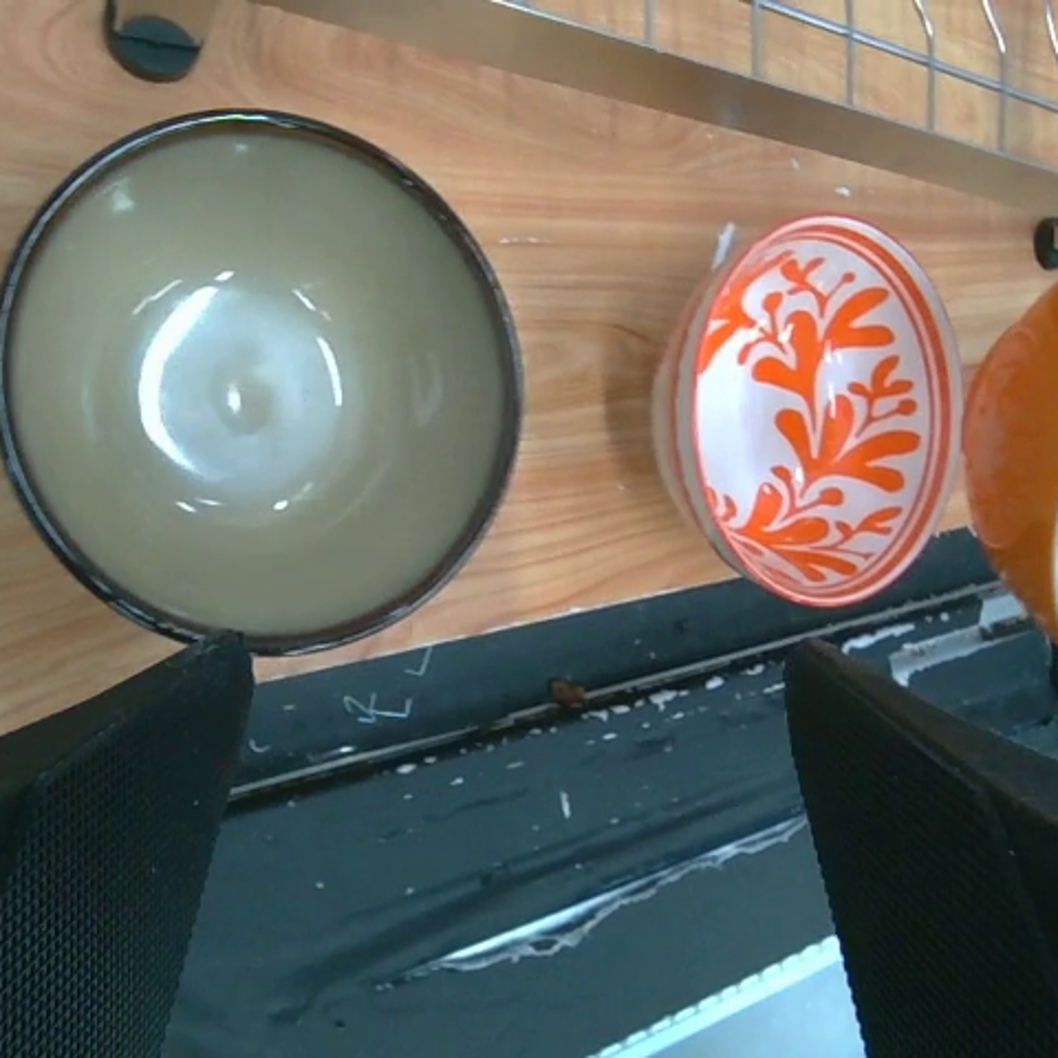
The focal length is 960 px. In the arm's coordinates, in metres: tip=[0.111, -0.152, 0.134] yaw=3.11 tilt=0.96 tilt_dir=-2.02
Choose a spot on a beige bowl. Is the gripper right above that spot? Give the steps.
Beige bowl: at (256, 353)
Where the gripper would land: (354, 612)
Gap right in the picture ≈ -0.010 m
Gap up in the picture ≈ 0.062 m
Picture right, in the arm's axes = (cos(yaw), sin(yaw)) = (cos(3.11), sin(3.11)) = (-1.000, 0.032)
Picture up, in the arm's axes = (-sin(yaw), cos(yaw)) = (-0.032, -1.000)
Move = gap right · picture right + gap up · picture up = -0.010 · (-1.000, 0.032) + 0.062 · (-0.032, -1.000) = (0.008, -0.062) m
New position = tip + move = (0.111, -0.152) + (0.008, -0.062) = (0.119, -0.214) m
Length of the move = √(0.008² + (-0.062)²) = 0.063 m
Lined up (within 0.02 m)? 0.063 ≥ 0.02, so no
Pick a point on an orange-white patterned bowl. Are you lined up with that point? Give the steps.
Orange-white patterned bowl: at (807, 375)
Where the gripper would land: (354, 612)
Gap right in the picture ≈ 0.175 m
Gap up in the picture ≈ 0.072 m
Picture right, in the arm's axes = (cos(yaw), sin(yaw)) = (cos(3.11), sin(3.11)) = (-1.000, 0.032)
Picture up, in the arm's axes = (-sin(yaw), cos(yaw)) = (-0.032, -1.000)
Move = gap right · picture right + gap up · picture up = 0.175 · (-1.000, 0.032) + 0.072 · (-0.032, -1.000) = (-0.177, -0.066) m
New position = tip + move = (0.111, -0.152) + (-0.177, -0.066) = (-0.066, -0.218) m
Length of the move = √((-0.177)² + (-0.066)²) = 0.189 m
Lined up (within 0.02 m)? 0.189 ≥ 0.02, so no
